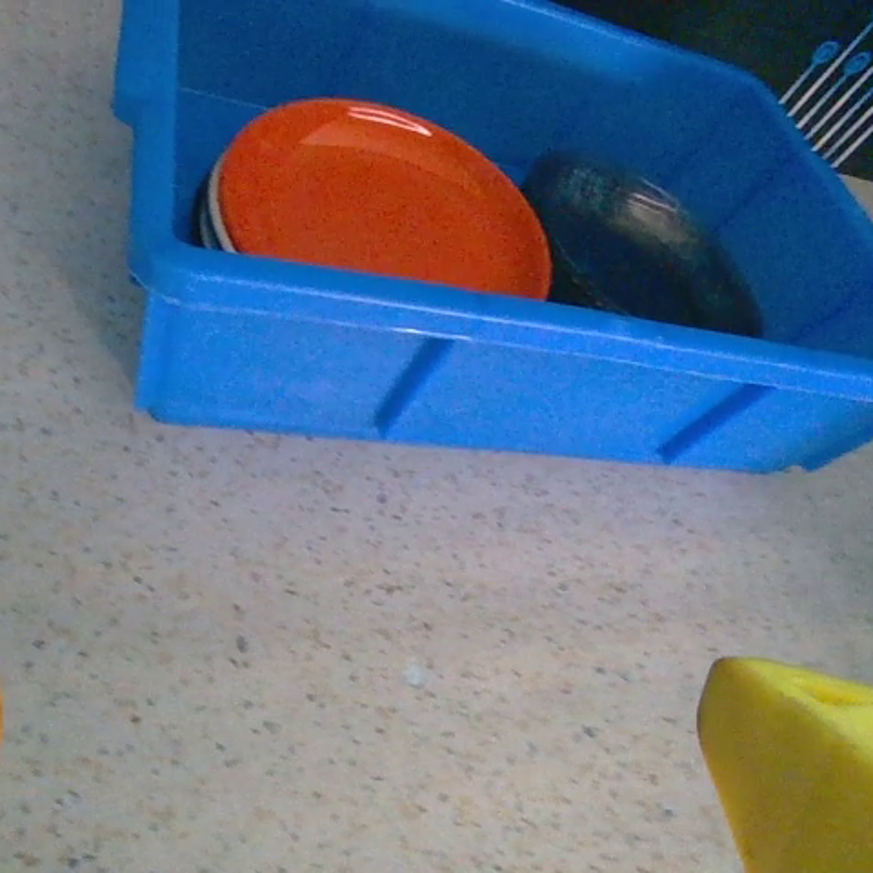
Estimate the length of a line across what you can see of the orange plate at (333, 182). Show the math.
True size ≈ 14.9 cm
Opposite edges: (220, 164), (533, 214)
Size in the image = √((533 - 220)² + (214 - 164)²) = 317 px
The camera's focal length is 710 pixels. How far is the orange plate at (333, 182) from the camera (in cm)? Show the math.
Depth = focal length × true size / size in the image = 710 × 14.9 / 317 = 33.4 cm
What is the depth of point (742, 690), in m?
0.084
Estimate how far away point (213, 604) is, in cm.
24.5
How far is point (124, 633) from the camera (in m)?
0.230
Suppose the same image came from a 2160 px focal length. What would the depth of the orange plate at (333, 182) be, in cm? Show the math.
Depth = focal length × true size / size in the image = 2160 × 14.9 / 317 = 101.5 cm
